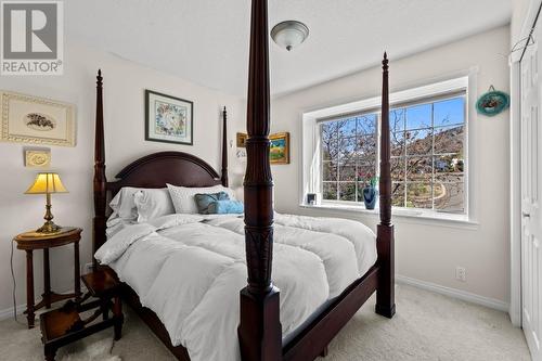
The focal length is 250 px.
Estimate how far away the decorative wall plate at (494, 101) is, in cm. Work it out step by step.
Opposite edges: (476, 102), (509, 102)
Physical span: about 29.7 cm
Apparent span = 509 - 476 = 33 px
Depth = focal length * physical span / apparent span = 250 * 29.7 / 33 = 225.0 cm
